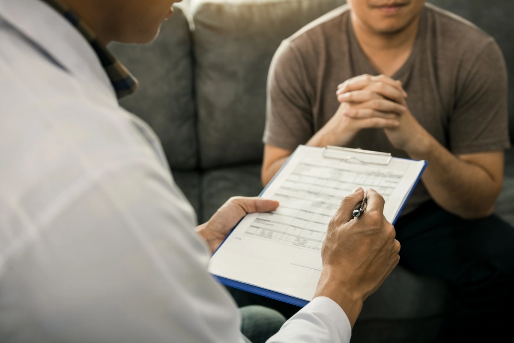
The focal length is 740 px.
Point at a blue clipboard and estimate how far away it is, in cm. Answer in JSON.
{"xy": [285, 296], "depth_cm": 93.5}
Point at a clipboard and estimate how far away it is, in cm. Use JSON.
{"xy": [267, 235], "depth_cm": 103.0}
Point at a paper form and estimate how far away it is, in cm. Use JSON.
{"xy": [304, 219], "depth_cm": 104.2}
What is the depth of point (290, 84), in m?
1.43
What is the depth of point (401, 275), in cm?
140.6
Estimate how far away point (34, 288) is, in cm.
65.9
